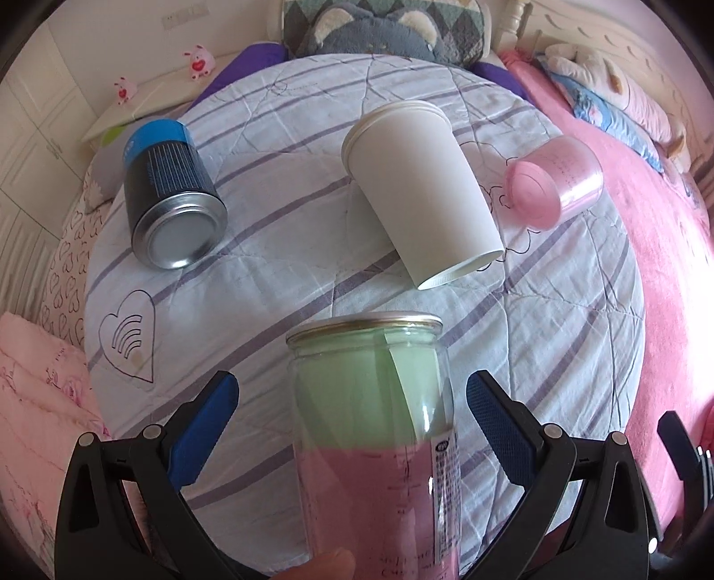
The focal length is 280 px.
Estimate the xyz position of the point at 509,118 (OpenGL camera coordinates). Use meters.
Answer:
(0.178, 0.197, -0.223)

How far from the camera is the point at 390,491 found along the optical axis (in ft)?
0.23

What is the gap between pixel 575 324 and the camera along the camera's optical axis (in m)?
0.15

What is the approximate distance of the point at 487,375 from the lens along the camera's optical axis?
0.10 metres

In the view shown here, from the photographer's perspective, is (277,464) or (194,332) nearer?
(277,464)

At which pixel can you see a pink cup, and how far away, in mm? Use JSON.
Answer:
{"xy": [554, 183], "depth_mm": 130}

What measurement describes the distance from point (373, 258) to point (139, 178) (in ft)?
0.52

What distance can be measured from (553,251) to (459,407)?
5.44 inches

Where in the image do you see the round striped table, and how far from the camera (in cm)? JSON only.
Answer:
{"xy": [558, 339], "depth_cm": 14.3}

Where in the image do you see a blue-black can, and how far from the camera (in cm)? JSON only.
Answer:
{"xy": [172, 196], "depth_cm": 11.7}

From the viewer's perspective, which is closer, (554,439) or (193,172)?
(554,439)

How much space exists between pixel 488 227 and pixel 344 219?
91mm

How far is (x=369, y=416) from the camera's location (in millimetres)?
80

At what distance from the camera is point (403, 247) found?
5.32 inches

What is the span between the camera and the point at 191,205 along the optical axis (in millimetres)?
126

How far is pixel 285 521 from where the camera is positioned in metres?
0.11

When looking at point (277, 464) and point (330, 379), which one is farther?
point (277, 464)

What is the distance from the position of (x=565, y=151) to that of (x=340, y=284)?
19.1cm

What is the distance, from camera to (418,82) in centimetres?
24.0

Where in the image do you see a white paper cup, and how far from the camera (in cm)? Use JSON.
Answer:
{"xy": [420, 188], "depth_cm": 12.2}

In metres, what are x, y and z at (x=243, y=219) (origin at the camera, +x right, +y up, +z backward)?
(-0.073, 0.051, -0.174)
